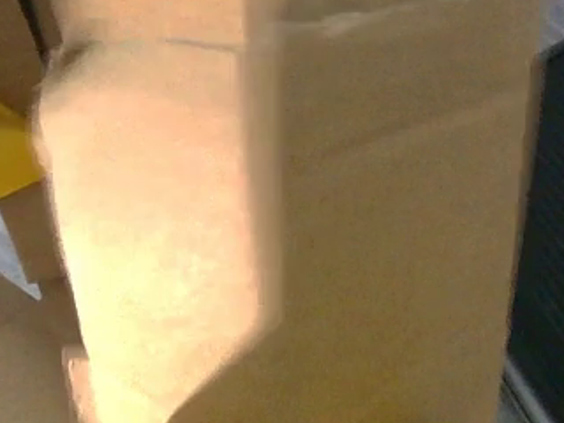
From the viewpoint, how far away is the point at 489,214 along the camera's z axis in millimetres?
92

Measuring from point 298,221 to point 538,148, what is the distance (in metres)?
0.314

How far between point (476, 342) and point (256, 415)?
3.7 centimetres

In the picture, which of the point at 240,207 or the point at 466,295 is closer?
the point at 240,207

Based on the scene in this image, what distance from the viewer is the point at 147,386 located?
0.306ft

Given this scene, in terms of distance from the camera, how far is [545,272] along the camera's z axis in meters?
0.320

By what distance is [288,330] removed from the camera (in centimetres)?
7.3

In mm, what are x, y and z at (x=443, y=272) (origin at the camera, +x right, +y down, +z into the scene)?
(21, 8, 88)

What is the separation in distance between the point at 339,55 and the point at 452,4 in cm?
1.7

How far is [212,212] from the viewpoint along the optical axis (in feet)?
0.247

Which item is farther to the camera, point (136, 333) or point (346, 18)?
point (136, 333)

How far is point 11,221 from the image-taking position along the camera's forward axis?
275 mm

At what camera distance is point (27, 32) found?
0.235 metres

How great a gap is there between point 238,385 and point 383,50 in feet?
0.132

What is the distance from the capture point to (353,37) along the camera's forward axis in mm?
68

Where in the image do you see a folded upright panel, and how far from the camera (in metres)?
(304, 185), 0.069 metres

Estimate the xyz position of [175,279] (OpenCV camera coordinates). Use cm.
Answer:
(-1.3, 0.8, 8.3)
